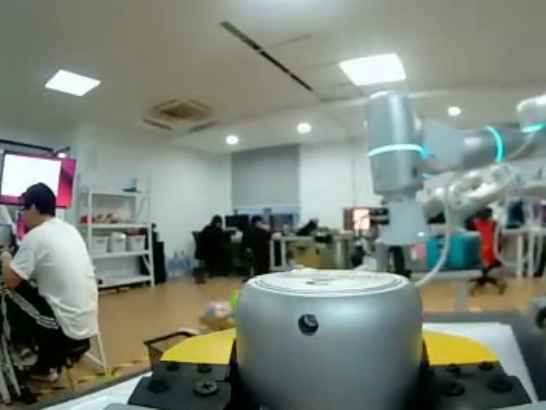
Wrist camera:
Along the viewing direction, how far away is the point at (246,119), in metres? Just the number.
4.87

Compute the depth of the point at (402,254) in camera coordinates. [metres] Just the number.
0.58

Where along the depth axis is the point at (529,330), counting from the camera, in metres? Just the number.
0.51

Going by depth from the camera, is the point at (387,334) the nearer one relative to the point at (138,8)? (Y/N)
Y

